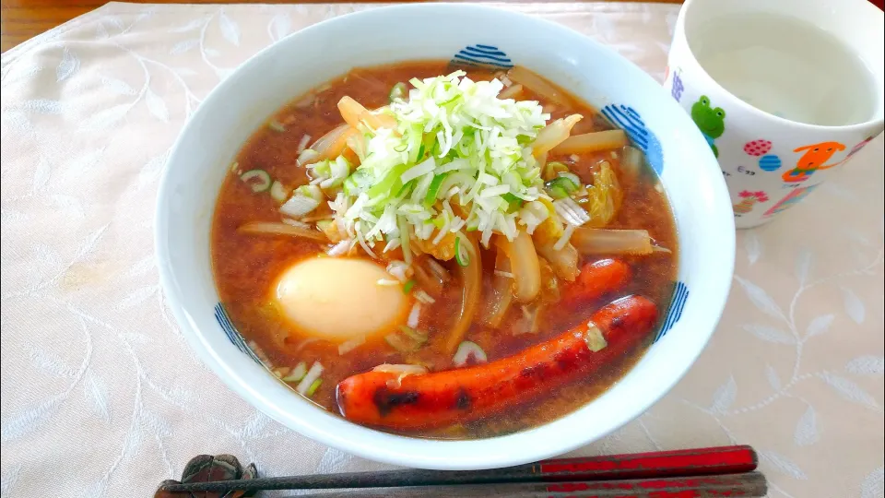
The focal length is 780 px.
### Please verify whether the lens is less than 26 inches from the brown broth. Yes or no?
Yes

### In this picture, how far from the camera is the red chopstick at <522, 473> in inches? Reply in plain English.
About 10.4 inches from the camera.

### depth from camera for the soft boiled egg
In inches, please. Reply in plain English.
It's roughly 11.3 inches from the lens.

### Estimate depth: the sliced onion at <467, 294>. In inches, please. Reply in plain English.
Around 11.4 inches.

